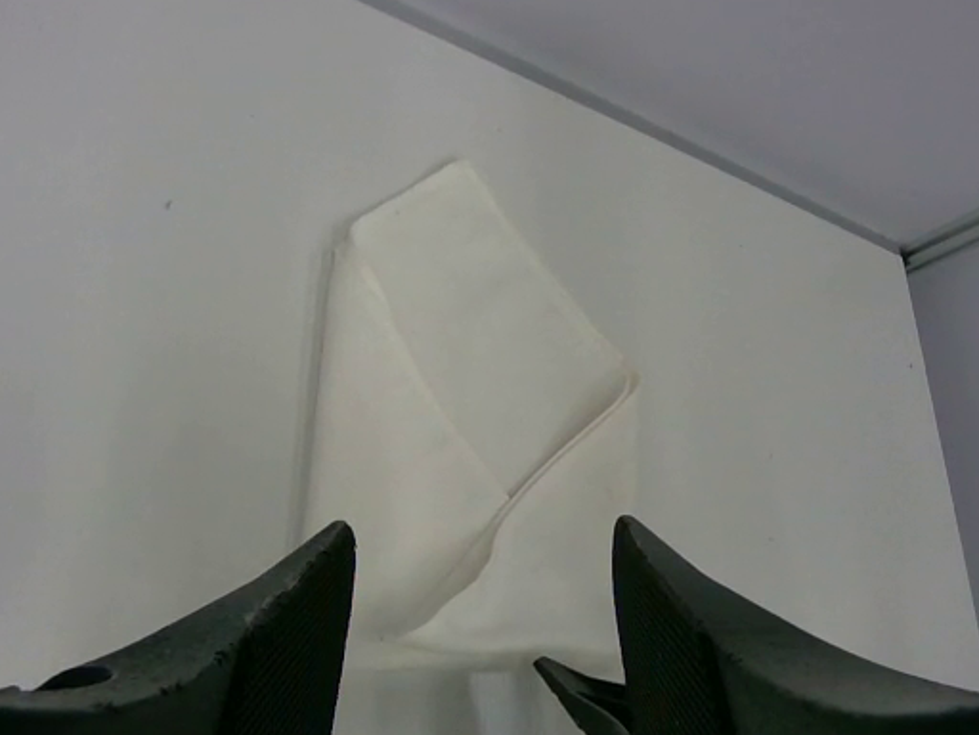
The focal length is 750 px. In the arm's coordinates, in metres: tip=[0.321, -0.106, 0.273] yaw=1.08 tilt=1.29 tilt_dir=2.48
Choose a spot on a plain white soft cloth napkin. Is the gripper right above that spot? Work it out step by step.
Plain white soft cloth napkin: at (477, 422)
Going straight down, the gripper lands at: (199, 637)
Error right in the picture ≈ 0.150 m
Error up in the picture ≈ 0.139 m
Picture right, in the arm's axes = (cos(yaw), sin(yaw)) = (cos(1.08), sin(1.08)) = (0.471, 0.882)
Picture up, in the arm's axes = (-sin(yaw), cos(yaw)) = (-0.882, 0.471)
Move = error right * picture right + error up * picture up = 0.150 * (0.471, 0.882) + 0.139 * (-0.882, 0.471) = (-0.052, 0.198) m
Target = tip + move = (0.321, -0.106) + (-0.052, 0.198) = (0.269, 0.092) m
Length of the move = sqrt((-0.052)^2 + 0.198^2) = 0.205 m
Lined up (within 0.02 m)? 0.205 >= 0.02, so no
